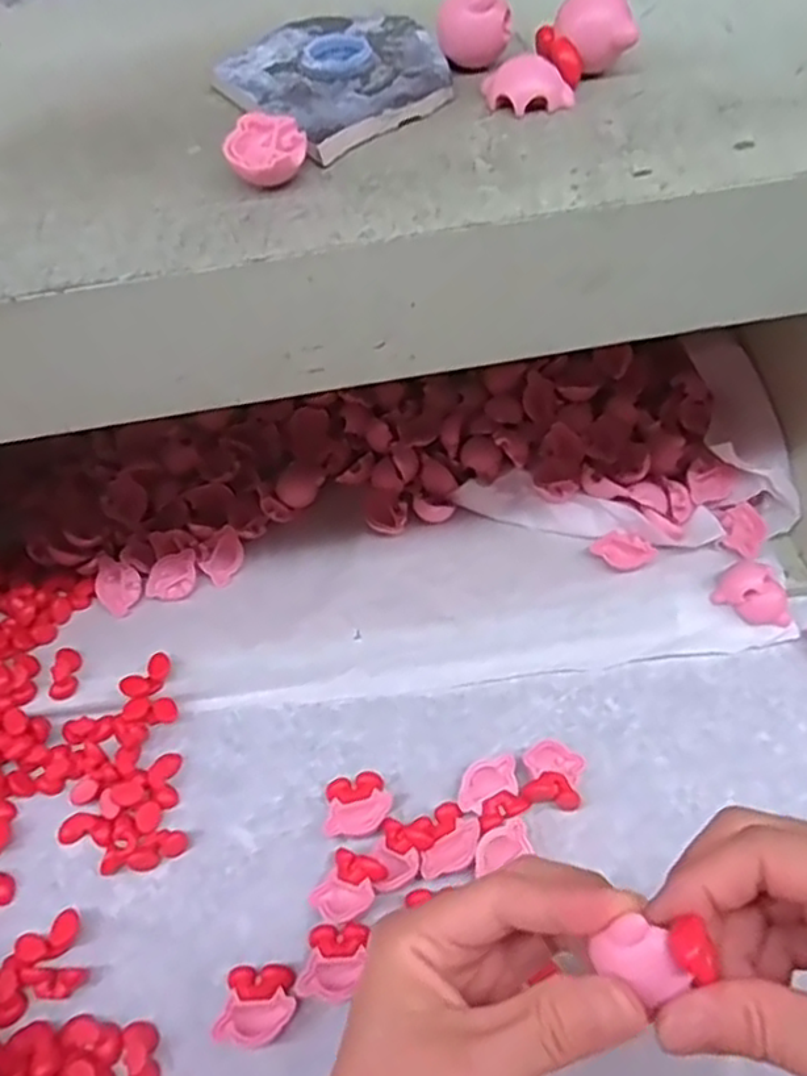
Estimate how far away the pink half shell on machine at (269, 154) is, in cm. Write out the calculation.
Opposite edges: (222, 149), (306, 149)
Actual size ≈ 3.0 cm
Apparent size = 306 - 222 = 84 px
Focal length ≈ 780 px
Distance from the camera = focal length * actual size / apparent size = 780 * 3.0 / 84 = 27.9 cm
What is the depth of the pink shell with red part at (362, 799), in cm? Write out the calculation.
Opposite edges: (325, 797), (392, 797)
Actual size ≈ 3.6 cm
Apparent size = 392 - 325 = 67 px
Distance from the camera = focal length * actual size / apparent size = 780 * 3.6 / 67 = 41.9 cm
